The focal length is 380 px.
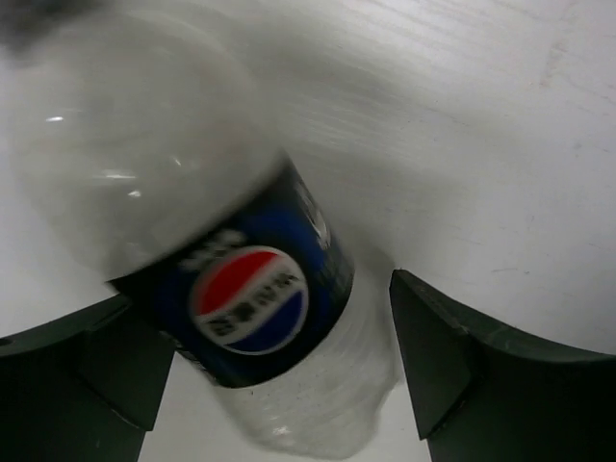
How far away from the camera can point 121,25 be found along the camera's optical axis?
105 mm

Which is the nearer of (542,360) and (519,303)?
(542,360)

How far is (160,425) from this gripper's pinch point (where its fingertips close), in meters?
0.13

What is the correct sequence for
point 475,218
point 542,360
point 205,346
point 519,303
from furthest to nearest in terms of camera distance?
point 519,303 > point 475,218 > point 205,346 > point 542,360

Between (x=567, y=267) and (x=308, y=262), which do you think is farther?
(x=567, y=267)

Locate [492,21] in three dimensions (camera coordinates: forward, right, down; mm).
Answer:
(105, 54, -60)

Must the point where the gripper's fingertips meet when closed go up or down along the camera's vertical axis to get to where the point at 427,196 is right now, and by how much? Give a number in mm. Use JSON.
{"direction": "up", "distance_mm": 30}

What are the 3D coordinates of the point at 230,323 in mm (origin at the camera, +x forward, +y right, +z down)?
(98, -18, 23)

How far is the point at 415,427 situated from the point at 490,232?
129mm

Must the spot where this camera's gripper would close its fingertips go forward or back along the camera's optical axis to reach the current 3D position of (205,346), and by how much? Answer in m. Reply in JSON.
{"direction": "back", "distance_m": 0.048}

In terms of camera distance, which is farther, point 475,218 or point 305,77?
point 475,218

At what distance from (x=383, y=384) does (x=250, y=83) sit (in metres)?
0.15

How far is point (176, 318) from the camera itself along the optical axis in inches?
3.86

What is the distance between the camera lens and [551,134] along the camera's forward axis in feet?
0.40

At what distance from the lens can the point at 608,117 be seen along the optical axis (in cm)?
12.0

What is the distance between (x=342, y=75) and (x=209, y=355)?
9.0 centimetres

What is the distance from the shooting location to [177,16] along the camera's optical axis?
104 mm

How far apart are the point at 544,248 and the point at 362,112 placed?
92 mm

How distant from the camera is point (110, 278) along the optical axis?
14.8 cm

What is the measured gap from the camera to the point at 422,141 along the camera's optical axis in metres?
0.12

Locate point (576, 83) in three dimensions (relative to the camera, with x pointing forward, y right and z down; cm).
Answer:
(11.4, 8.4, -4.6)

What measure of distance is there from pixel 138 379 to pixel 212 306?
34 millimetres

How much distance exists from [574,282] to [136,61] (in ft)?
0.60

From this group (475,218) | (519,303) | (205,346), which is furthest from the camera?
(519,303)

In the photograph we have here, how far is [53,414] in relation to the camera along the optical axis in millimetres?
71

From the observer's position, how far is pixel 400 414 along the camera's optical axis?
0.20 meters

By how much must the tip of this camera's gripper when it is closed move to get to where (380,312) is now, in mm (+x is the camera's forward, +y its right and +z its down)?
(14, 40, 17)
